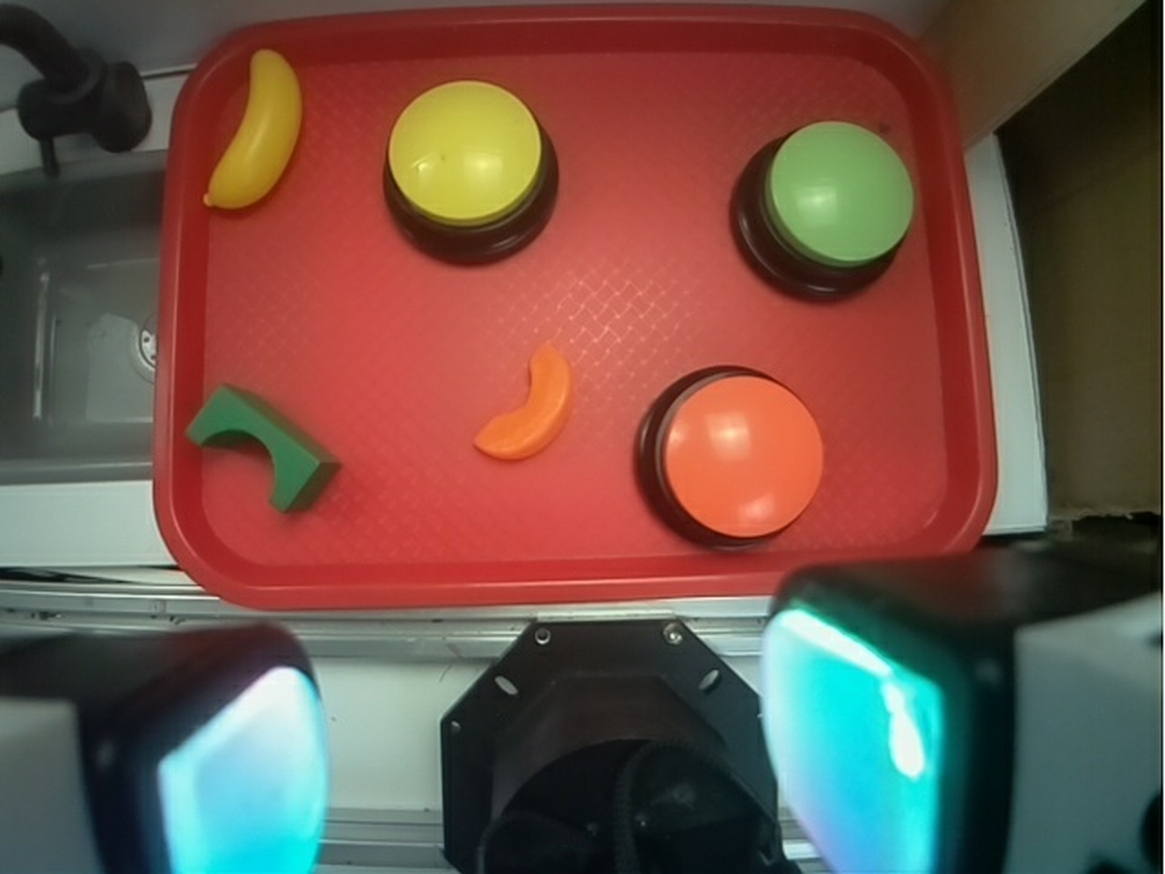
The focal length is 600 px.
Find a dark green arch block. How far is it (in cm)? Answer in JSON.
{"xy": [275, 432], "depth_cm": 26.0}
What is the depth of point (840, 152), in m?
0.277
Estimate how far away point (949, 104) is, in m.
0.303
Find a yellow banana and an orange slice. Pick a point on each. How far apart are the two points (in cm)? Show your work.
Yellow banana: at (255, 128), depth ≈ 28.5 cm
Orange slice: at (532, 410), depth ≈ 28.3 cm
Difference in the image plane ≈ 19.6 cm
Depth difference = 28.5 - 28.3 = 0.2 cm
Distance = sqrt(difference in the image plane^2 + depth difference^2) = sqrt(19.6^2 + 0.2^2) = 19.6 cm
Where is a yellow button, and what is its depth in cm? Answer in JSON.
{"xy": [470, 166], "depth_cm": 26.7}
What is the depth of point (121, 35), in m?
0.290
